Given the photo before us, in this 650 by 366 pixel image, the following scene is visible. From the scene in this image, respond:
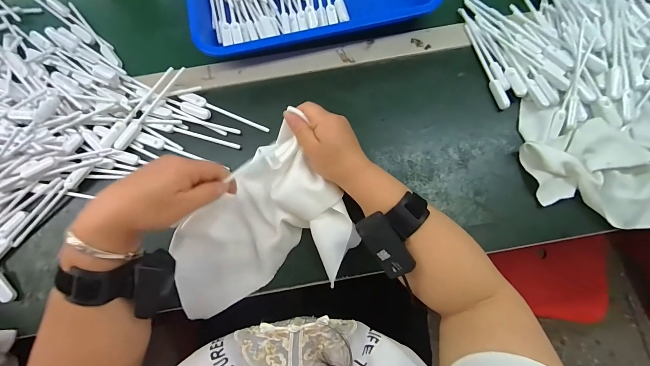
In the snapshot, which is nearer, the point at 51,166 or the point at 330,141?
the point at 330,141

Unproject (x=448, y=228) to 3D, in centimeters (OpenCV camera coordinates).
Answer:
(13.8, 5.1, 34.1)

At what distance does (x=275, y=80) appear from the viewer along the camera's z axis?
1.500ft

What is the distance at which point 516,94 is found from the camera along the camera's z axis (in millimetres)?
430

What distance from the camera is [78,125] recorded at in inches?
16.83

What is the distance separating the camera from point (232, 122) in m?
0.44

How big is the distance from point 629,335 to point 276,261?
4.346ft

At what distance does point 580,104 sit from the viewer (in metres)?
0.41

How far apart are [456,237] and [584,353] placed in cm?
113.4

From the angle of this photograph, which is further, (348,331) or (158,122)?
(158,122)

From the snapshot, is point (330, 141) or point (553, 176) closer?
point (330, 141)

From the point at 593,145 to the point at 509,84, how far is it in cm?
13.0

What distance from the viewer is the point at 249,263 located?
15.26 inches

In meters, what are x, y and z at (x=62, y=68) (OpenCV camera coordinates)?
(-0.392, -0.171, 0.458)

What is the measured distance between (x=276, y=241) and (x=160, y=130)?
9.12 inches

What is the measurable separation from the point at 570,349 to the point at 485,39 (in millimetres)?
1145

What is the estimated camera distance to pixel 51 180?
1.364 ft

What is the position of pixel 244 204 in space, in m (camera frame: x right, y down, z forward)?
(-0.103, 0.028, 0.392)

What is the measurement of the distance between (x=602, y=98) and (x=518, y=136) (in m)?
0.11

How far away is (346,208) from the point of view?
1.232ft

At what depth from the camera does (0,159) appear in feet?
1.31
